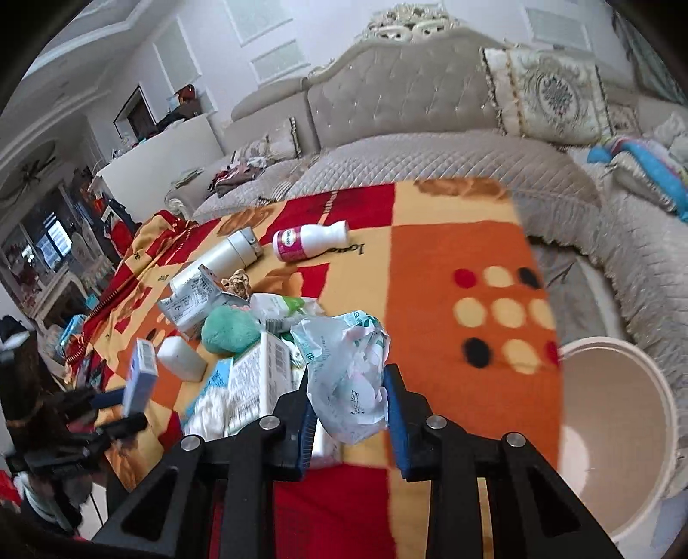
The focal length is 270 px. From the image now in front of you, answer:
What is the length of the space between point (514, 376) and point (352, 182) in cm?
101.8

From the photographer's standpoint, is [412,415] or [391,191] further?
[391,191]

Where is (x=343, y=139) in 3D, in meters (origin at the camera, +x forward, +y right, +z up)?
(1.420, -0.020, 1.035)

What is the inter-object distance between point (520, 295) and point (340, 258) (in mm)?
238

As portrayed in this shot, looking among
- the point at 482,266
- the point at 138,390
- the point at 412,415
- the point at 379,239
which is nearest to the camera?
the point at 412,415

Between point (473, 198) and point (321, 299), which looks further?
point (473, 198)

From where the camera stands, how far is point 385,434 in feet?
0.618

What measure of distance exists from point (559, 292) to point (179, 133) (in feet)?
8.483

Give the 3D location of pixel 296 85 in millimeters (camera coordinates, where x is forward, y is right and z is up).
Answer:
(1311, -337, 1483)

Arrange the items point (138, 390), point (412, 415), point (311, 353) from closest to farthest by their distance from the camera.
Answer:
point (412, 415) → point (311, 353) → point (138, 390)

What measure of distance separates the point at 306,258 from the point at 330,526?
1.131 ft

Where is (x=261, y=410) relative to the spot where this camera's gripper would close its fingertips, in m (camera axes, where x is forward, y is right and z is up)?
(0.025, -0.056, -0.030)

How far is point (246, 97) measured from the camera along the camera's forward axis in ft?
4.882

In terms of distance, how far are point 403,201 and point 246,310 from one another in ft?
1.060

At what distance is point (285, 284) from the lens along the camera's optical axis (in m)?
0.366

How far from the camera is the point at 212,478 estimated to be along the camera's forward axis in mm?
62

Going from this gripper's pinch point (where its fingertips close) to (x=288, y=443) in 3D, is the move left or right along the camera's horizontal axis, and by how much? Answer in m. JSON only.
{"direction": "left", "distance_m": 0.019}

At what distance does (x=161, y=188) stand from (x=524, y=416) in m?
2.161

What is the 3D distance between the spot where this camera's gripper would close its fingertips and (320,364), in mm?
31

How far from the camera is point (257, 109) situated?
148.9 cm

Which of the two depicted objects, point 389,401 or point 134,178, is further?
point 134,178

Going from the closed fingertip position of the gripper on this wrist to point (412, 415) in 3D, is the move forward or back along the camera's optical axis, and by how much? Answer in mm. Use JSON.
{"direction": "back", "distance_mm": 45}

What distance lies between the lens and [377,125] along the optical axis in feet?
4.136

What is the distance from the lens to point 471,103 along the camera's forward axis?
0.965 metres

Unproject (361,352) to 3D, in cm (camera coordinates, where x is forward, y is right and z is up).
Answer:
(10.7, 0.6, -1.9)

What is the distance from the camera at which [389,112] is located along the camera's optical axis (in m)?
1.180

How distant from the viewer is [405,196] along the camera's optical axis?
447mm
